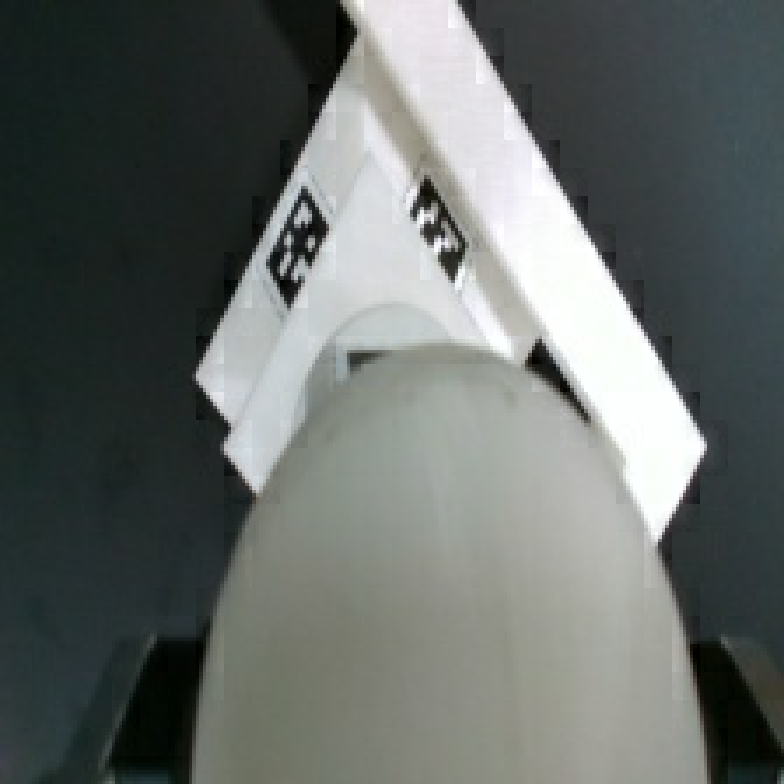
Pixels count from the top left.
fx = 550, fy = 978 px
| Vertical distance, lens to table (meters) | 0.196 |
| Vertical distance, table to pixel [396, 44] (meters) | 0.031 |
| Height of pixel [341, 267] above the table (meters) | 0.062 |
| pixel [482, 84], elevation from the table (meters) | 0.031 |
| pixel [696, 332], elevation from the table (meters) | 0.000 |
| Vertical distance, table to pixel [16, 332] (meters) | 0.000 |
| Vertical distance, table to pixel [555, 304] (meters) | 0.030 |
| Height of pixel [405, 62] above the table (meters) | 0.031 |
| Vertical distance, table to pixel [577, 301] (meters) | 0.030 |
